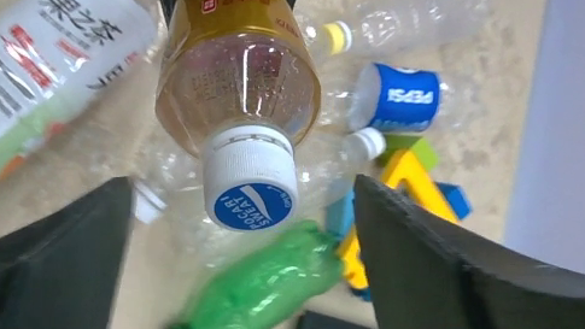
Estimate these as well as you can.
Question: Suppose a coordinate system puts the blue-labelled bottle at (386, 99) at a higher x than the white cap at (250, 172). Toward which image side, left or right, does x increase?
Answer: right

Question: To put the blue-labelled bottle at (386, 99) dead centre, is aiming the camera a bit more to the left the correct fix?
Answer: no

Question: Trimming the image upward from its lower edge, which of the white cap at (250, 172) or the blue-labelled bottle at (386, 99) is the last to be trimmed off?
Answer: the blue-labelled bottle

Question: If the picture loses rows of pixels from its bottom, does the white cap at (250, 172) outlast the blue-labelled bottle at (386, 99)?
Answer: no

